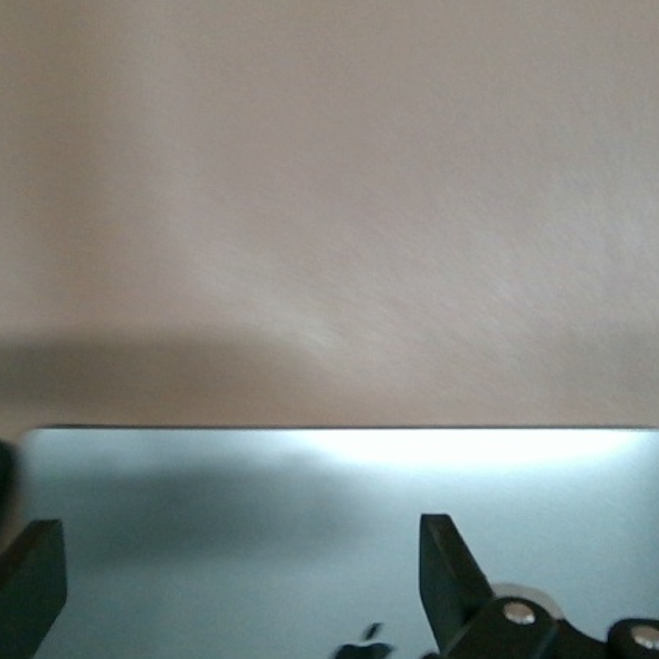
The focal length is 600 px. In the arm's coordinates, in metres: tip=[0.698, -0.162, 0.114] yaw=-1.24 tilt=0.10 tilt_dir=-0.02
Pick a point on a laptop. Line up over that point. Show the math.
Laptop: pixel (258, 547)
Where the gripper would land: (252, 440)
Gap right in the image ≈ 0.002 m
Gap up in the image ≈ -0.049 m
Image right, in the arm's axes = (cos(yaw), sin(yaw)) = (cos(-1.24), sin(-1.24)) = (0.325, -0.946)
Image up, in the arm's axes = (-sin(yaw), cos(yaw)) = (0.946, 0.325)
Move = gap right · image right + gap up · image up = 0.002 · (0.325, -0.946) + (-0.049) · (0.946, 0.325) = (-0.046, -0.018) m
New position = tip + move = (0.698, -0.162) + (-0.046, -0.018) = (0.652, -0.180) m
Length of the move = √((-0.046)² + (-0.018)²) = 0.049 m
Lined up already (within 0.02 m)? 0.049 ≥ 0.02, so no
